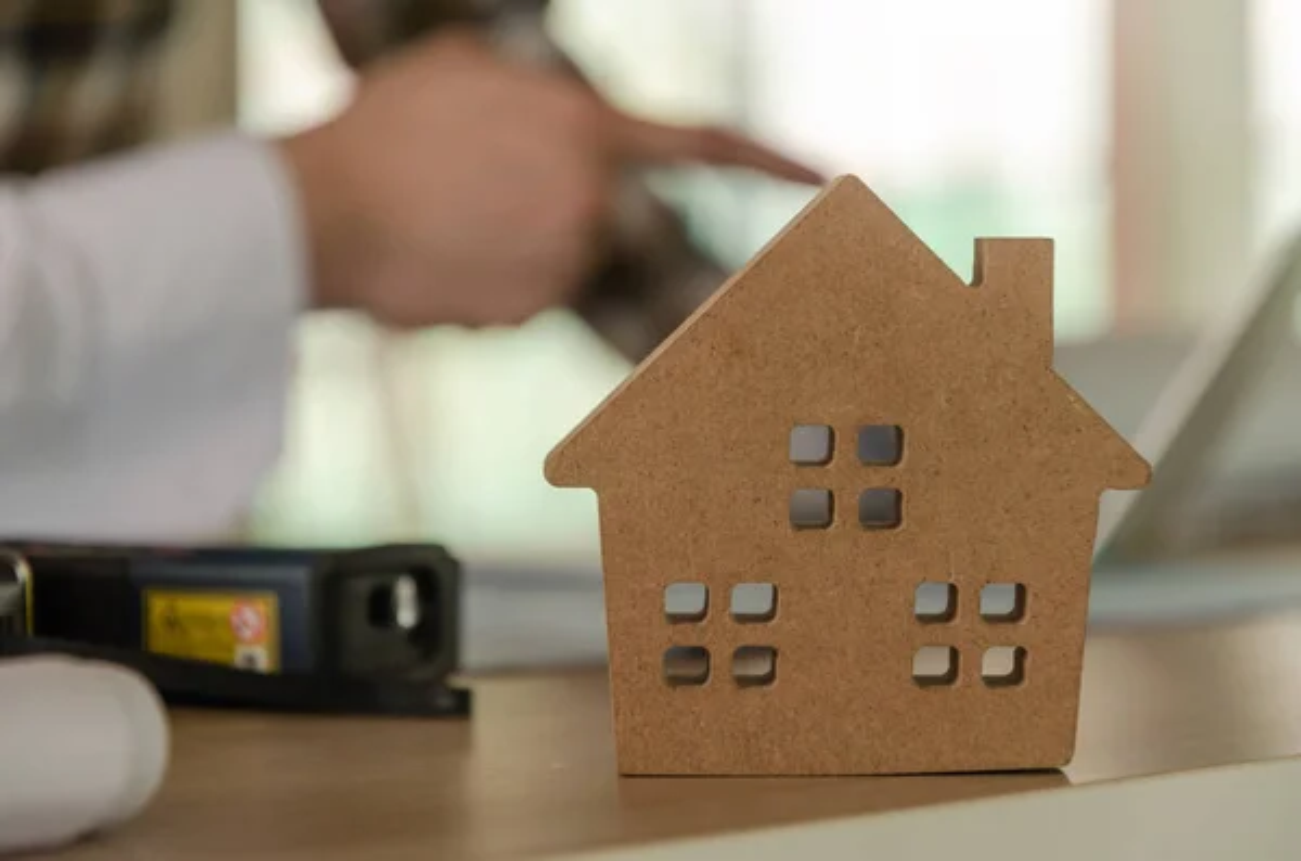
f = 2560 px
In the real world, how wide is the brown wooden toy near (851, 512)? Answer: That'd be about 10.4 cm.
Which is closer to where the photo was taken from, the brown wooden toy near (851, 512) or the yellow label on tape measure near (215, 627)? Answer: The brown wooden toy is closer.
